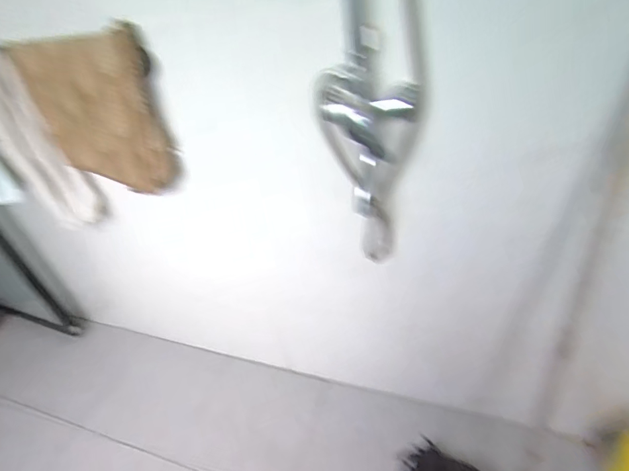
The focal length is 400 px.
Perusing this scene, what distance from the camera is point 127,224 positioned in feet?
4.75

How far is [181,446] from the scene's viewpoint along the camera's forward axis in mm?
1302

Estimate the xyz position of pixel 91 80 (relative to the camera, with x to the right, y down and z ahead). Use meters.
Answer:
(-0.454, -0.316, 0.823)

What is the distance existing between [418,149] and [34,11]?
1261 mm

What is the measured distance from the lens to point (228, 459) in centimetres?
124.8

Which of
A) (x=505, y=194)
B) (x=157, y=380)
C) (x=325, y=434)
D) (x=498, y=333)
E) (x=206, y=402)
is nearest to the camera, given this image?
(x=505, y=194)

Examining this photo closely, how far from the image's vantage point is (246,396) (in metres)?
1.35

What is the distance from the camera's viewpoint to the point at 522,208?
0.78 m

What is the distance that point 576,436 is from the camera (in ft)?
3.54

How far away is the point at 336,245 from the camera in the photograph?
4.205 ft

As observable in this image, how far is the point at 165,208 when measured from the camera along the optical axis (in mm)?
1437

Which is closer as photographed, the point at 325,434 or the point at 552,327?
the point at 552,327

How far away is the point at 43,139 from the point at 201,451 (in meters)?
1.01

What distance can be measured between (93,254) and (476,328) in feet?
4.40

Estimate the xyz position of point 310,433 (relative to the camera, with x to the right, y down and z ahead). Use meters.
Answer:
(-0.013, 0.616, 1.255)

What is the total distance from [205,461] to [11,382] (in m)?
0.94

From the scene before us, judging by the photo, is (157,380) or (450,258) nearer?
(450,258)

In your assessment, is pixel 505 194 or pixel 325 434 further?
pixel 325 434

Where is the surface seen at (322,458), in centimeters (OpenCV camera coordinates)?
(2.5, 67.8, 122.6)

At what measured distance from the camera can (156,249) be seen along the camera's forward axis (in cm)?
151.0

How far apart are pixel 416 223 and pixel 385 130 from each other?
1.357 feet

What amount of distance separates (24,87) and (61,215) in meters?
0.34

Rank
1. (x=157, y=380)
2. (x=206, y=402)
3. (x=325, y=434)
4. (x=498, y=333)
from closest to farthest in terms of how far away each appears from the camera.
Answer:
(x=498, y=333), (x=325, y=434), (x=206, y=402), (x=157, y=380)
